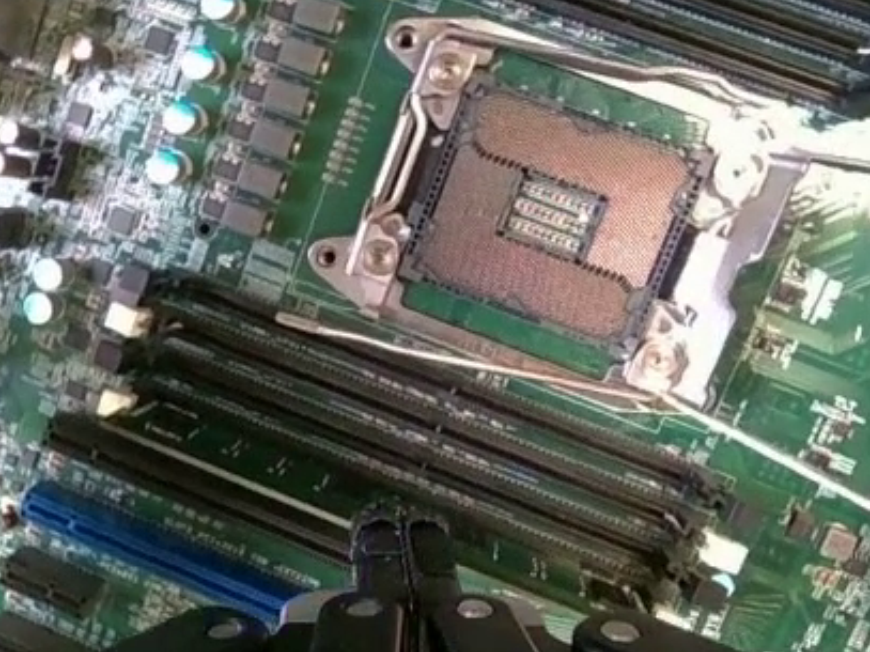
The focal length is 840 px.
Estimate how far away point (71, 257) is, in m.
0.221
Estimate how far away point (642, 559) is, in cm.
20.3
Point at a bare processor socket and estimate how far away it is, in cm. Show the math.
Location: (552, 206)
Edges: (426, 169), (672, 255)
Size in the image = √((672 - 426)² + (255 - 169)²) = 261 px
Real size ≈ 6.1 cm
Distance from the camera = focal length · real size / size in the image = 840 · 6.1 / 261 = 19.6 cm
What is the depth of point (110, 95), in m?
0.215
